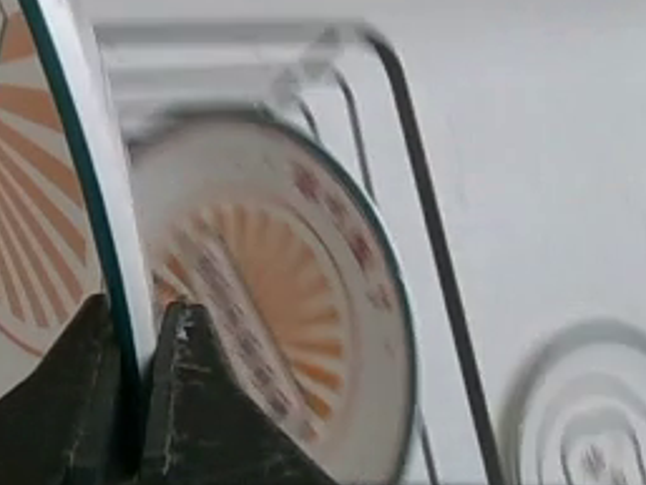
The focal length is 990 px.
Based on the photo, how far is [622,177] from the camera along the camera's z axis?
2.426ft

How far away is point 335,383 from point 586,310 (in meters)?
0.36

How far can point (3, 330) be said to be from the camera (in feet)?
0.58

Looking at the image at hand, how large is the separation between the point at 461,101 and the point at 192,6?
0.20m

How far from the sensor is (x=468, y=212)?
65.0 cm

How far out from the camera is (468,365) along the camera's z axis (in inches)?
24.52

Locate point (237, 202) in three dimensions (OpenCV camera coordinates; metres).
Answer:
(-0.034, -0.016, 0.384)

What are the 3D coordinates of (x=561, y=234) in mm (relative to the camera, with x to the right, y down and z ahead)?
(158, -6, 693)

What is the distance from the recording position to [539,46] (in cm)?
72.2

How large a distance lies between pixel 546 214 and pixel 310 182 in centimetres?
34.6

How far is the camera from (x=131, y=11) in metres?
0.54

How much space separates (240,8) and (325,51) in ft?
0.20

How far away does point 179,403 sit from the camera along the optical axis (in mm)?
99

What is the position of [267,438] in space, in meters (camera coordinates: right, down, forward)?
(-0.005, 0.018, 0.092)

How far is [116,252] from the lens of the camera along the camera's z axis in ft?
0.37

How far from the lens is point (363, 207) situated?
0.38 m

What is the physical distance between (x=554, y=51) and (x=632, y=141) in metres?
0.09
